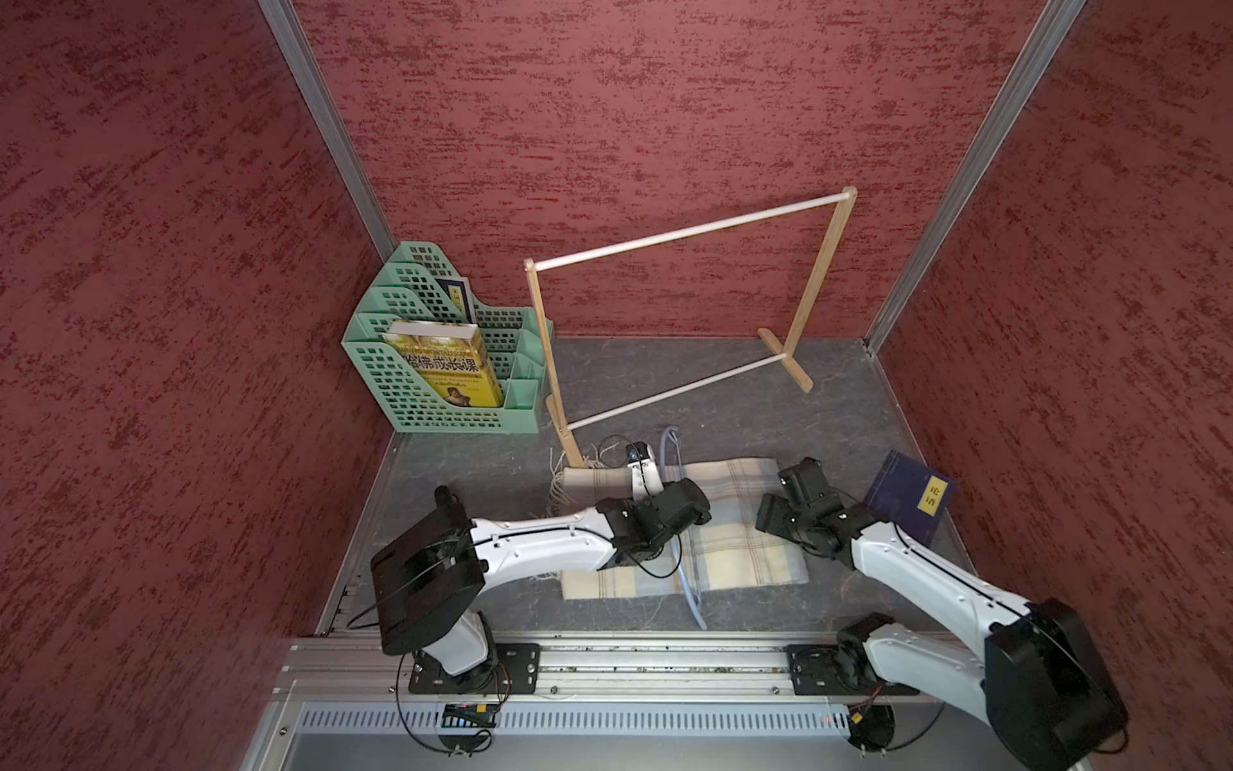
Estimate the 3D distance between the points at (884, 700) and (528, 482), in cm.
72.1
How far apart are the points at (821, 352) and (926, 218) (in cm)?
37.2
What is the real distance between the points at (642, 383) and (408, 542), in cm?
73.8
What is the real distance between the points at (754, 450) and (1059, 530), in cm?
50.5
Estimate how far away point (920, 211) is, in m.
0.98
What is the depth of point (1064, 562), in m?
0.73
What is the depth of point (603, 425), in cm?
106.5
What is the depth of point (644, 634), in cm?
80.2
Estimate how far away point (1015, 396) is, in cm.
81.7
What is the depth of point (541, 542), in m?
0.51
